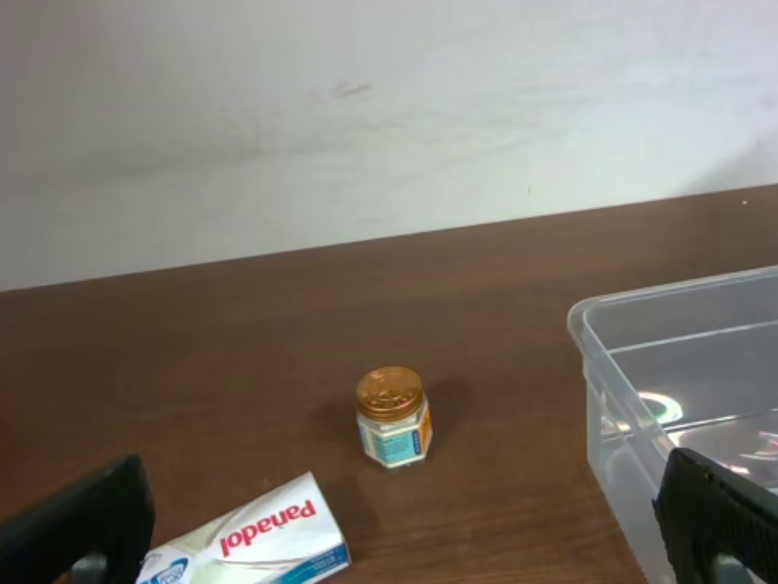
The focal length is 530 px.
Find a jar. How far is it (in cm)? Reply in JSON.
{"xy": [396, 430], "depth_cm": 30.7}
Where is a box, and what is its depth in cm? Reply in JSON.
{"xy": [273, 542], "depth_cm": 25.9}
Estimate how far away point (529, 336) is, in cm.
42.5
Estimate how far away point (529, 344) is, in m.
0.416
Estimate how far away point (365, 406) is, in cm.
30.8
